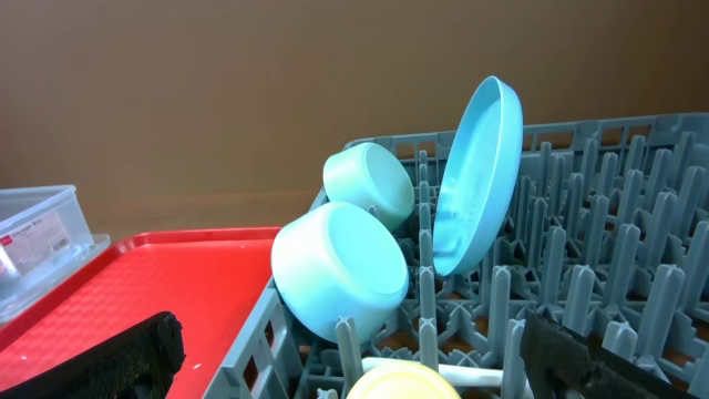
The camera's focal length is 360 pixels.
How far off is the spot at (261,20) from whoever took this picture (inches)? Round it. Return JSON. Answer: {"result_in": 22}
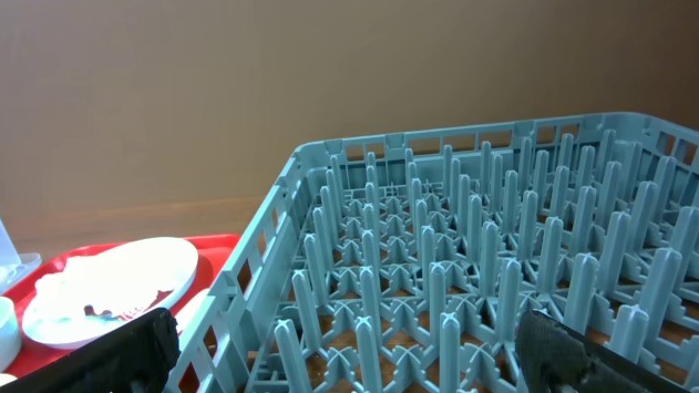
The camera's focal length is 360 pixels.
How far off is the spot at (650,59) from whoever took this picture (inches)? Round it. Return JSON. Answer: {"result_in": 21}
